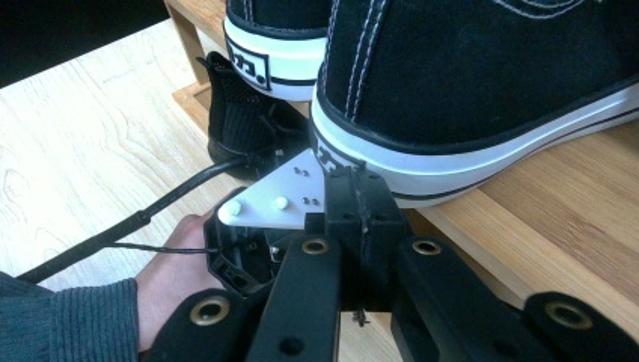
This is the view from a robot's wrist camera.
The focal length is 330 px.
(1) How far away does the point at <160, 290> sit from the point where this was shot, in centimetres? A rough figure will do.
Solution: Approx. 22 cm
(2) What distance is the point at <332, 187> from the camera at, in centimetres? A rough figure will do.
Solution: Approx. 10 cm
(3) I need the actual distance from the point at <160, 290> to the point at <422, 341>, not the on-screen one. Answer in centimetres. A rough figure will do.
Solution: Approx. 21 cm
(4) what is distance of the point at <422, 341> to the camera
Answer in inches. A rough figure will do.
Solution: Approx. 3 in
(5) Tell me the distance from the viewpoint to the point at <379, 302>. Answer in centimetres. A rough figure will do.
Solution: Approx. 8 cm
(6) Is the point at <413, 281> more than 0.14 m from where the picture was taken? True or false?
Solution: False
